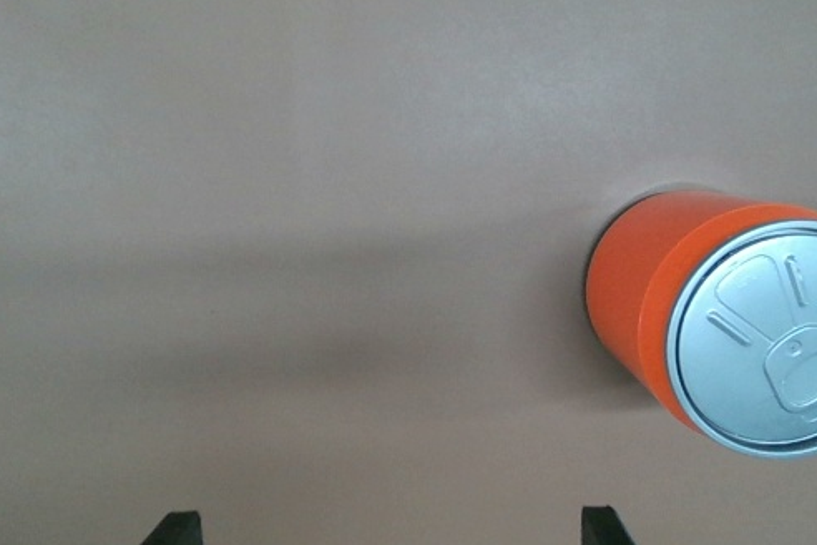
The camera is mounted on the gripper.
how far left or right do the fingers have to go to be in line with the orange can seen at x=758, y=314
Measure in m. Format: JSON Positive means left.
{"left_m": -0.226}
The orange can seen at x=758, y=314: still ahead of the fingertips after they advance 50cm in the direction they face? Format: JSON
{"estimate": false}
